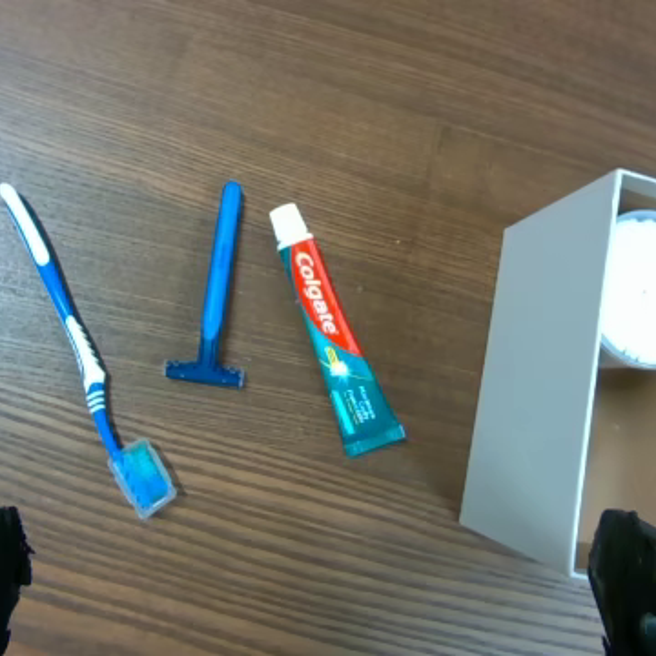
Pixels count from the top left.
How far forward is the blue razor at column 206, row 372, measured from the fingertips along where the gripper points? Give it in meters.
0.204
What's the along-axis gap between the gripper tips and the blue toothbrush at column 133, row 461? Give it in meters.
0.171
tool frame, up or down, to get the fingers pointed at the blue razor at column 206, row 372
down
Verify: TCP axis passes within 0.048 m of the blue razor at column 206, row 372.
nope
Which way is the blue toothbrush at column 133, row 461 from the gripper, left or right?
left
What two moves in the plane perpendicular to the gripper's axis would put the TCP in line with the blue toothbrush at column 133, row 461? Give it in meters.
left by 0.090 and down by 0.122
